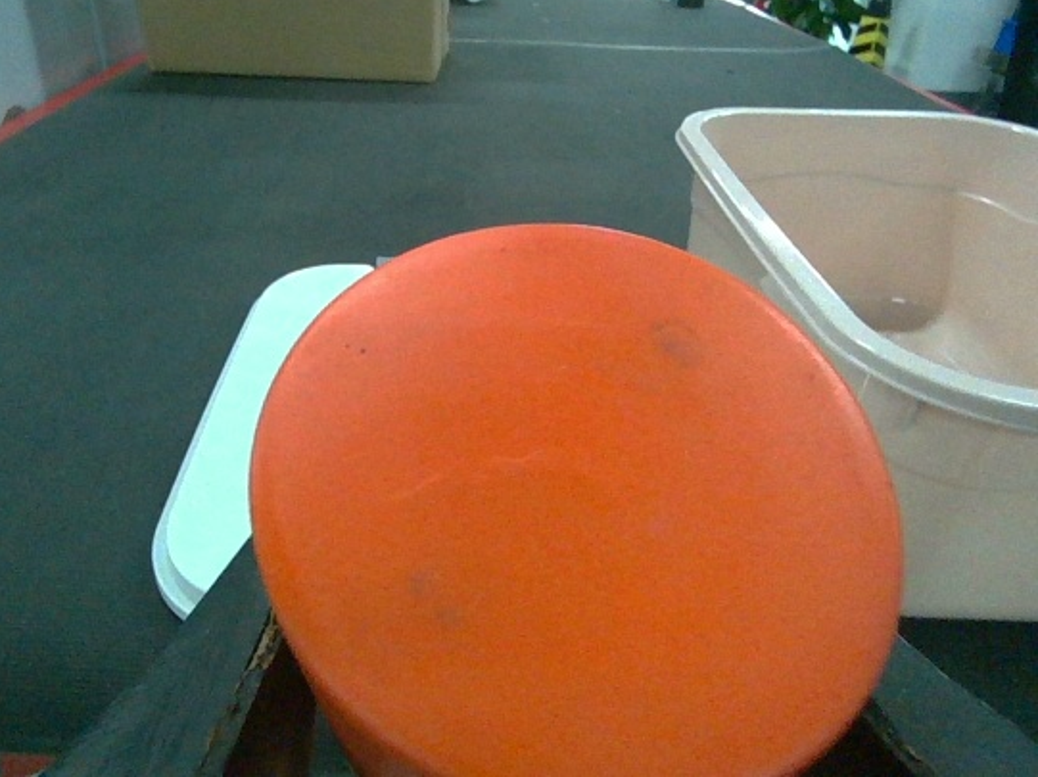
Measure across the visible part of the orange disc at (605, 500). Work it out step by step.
Physical size ≈ 5.3 cm
Endpoints: (252, 500), (896, 500)
Size in pixels = 896 - 252 = 644 px
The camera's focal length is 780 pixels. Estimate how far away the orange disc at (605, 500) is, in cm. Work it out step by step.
Distance = focal length × physical size / size in pixels = 780 × 5.3 / 644 = 6.4 cm
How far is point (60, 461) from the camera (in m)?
0.44
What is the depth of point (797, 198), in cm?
52.6
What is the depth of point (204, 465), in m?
0.42
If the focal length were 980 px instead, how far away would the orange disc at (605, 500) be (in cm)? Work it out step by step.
Distance = focal length × physical size / size in pixels = 980 × 5.3 / 644 = 8.1 cm
